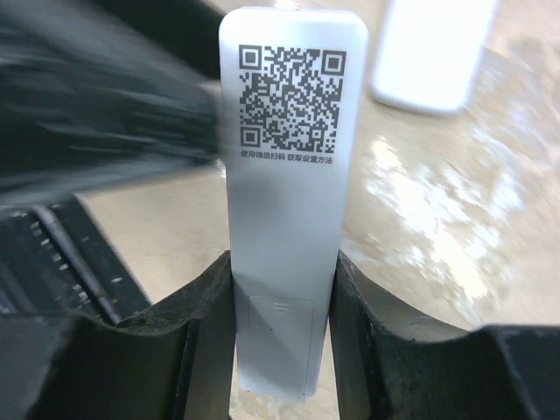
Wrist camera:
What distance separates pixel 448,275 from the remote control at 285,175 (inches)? 6.6 inches
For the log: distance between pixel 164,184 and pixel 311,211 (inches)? 6.6 inches
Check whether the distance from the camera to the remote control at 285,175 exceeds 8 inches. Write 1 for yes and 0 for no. 0
